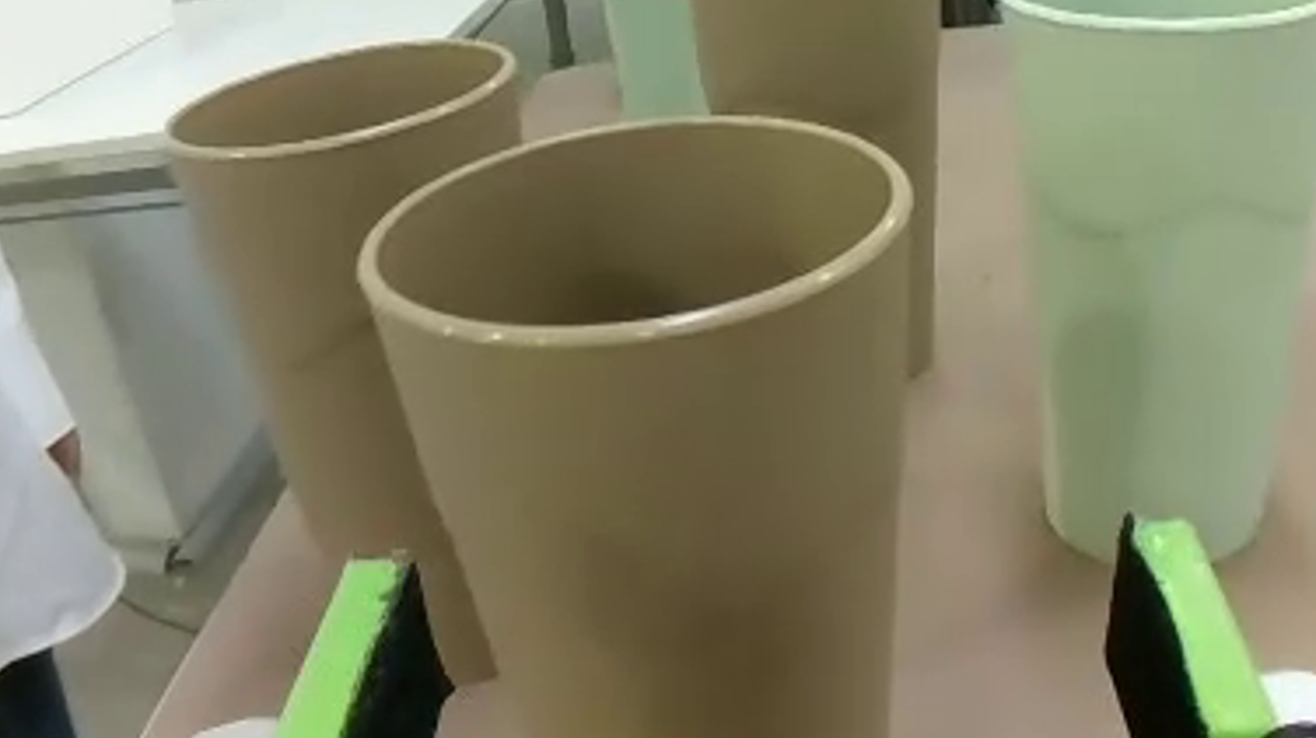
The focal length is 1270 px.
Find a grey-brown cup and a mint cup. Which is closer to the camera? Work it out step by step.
Grey-brown cup: pixel (715, 512), depth ~ 17.3 cm
Mint cup: pixel (1174, 64), depth ~ 26.1 cm
Comparison: 17.3 < 26.1
Closer: grey-brown cup
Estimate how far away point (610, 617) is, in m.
0.181
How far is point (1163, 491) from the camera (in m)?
0.312
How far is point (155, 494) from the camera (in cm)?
200.4
